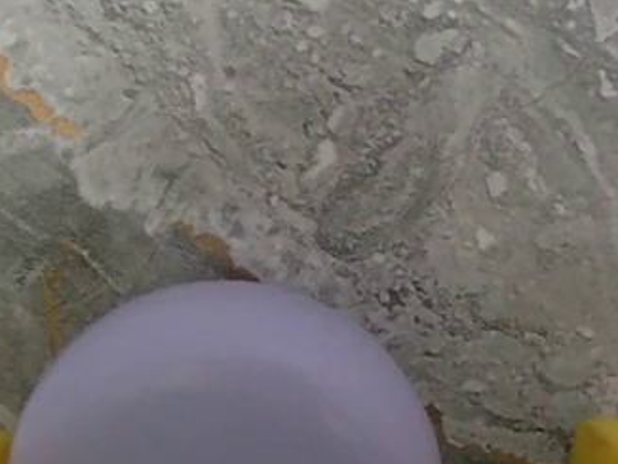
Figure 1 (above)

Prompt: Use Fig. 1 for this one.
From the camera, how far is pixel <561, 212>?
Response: 91 millimetres

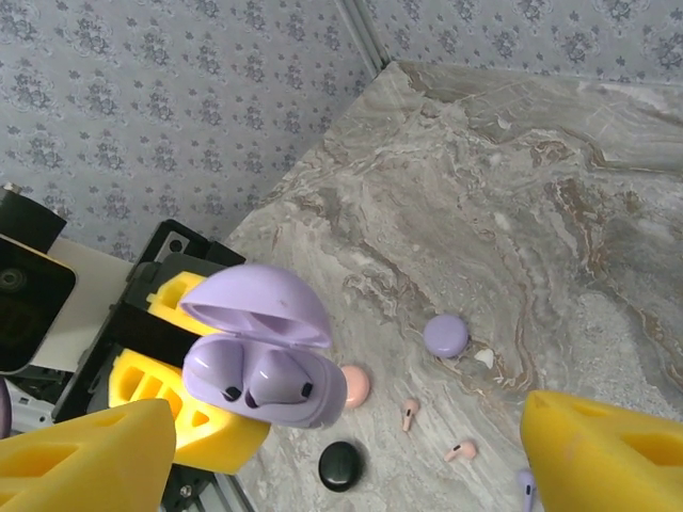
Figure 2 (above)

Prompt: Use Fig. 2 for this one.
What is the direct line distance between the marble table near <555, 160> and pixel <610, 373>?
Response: 282 millimetres

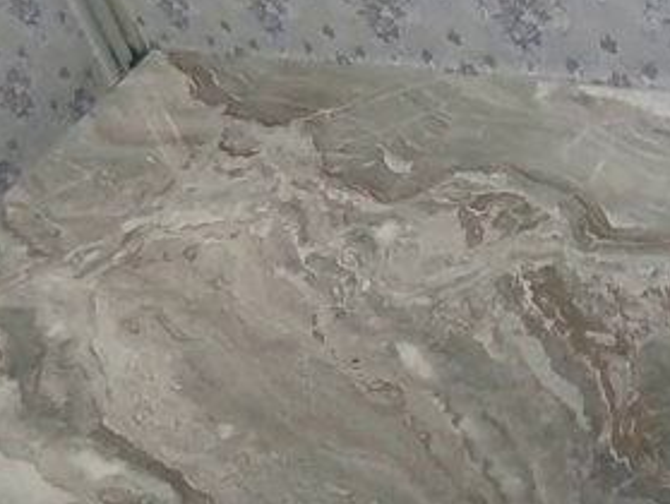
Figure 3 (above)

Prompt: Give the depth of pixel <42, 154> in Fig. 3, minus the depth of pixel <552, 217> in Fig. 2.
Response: 416 millimetres

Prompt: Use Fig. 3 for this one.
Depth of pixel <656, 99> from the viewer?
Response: 643 millimetres

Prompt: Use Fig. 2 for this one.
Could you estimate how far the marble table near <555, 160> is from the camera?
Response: 536 millimetres

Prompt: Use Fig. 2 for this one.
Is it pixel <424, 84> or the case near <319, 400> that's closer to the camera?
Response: the case near <319, 400>

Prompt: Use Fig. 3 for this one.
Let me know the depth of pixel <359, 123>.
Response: 720 millimetres

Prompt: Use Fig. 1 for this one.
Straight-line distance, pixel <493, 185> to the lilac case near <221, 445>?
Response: 44 millimetres

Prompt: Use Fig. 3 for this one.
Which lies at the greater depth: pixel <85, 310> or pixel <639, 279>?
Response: pixel <85, 310>

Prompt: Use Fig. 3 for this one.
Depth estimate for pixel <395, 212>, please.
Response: 634 millimetres

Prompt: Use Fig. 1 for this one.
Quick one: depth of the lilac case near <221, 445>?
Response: 77 millimetres

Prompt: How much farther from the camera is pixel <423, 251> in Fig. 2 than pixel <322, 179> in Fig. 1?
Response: 466 millimetres

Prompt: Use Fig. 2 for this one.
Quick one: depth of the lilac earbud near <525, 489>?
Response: 359 millimetres

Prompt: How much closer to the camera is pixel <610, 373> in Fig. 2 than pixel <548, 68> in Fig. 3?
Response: 334 millimetres

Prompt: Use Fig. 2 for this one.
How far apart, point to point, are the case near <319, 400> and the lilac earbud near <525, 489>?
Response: 339 millimetres

